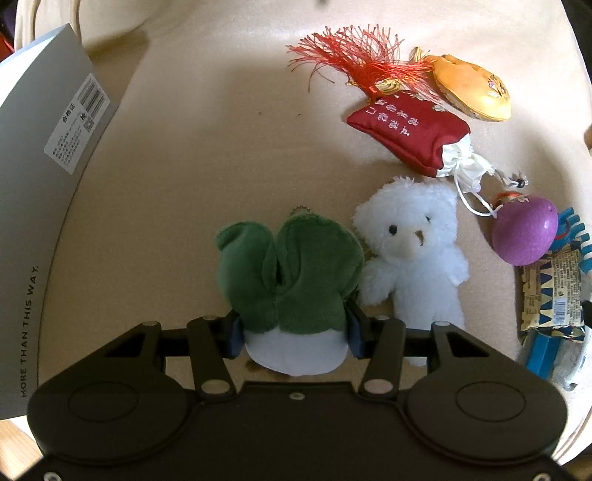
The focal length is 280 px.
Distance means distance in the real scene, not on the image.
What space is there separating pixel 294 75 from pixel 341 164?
0.10 m

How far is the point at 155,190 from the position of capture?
18.5 cm

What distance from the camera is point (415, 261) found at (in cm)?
14.2

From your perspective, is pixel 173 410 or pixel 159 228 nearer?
pixel 173 410

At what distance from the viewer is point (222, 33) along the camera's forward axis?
22.1 centimetres

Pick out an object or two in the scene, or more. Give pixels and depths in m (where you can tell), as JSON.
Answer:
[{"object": "grey paper bag", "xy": [41, 178]}, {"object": "orange satin pouch", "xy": [474, 89]}, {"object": "white teddy bear", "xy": [411, 252], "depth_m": 0.142}, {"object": "snack packet", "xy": [551, 296]}, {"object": "purple egg", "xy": [525, 237]}]

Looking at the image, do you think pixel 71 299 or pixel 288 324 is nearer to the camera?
pixel 288 324

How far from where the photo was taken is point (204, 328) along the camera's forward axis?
9.2 centimetres

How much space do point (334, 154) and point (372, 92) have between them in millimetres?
69

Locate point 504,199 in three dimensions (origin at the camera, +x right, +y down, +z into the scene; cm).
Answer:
(14.0, -3.4, 14.7)

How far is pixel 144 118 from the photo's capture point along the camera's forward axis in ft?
0.67

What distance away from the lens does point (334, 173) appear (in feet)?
0.55

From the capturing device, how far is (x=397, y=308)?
141mm

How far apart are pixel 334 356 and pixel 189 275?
4.03 inches

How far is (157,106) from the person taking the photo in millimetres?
206

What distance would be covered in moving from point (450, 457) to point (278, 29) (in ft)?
1.06

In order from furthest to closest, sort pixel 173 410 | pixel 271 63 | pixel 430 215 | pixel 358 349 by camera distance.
pixel 271 63 → pixel 430 215 → pixel 358 349 → pixel 173 410

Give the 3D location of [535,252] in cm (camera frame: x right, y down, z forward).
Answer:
(14.8, 0.2, 12.5)
